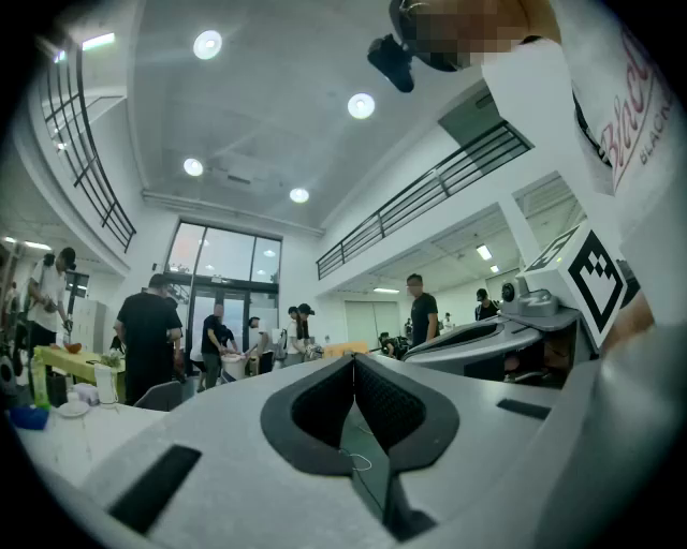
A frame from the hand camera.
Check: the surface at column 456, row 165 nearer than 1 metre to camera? No
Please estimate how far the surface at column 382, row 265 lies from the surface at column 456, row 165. About 2.45 metres
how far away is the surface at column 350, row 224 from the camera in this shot About 4.59 metres
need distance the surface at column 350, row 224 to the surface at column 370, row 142 About 2.27 metres
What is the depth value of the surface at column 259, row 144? About 3.04 metres
